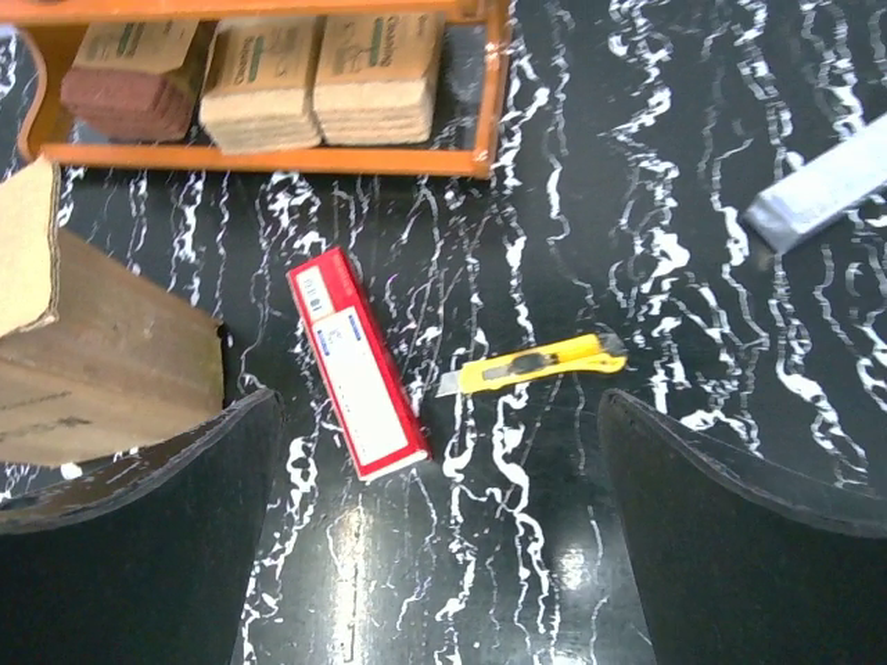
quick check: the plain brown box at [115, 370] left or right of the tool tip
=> Left.
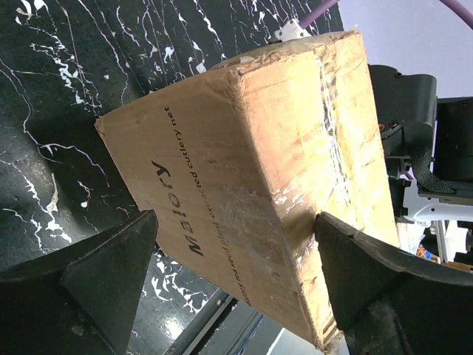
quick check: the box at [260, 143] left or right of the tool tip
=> Right.
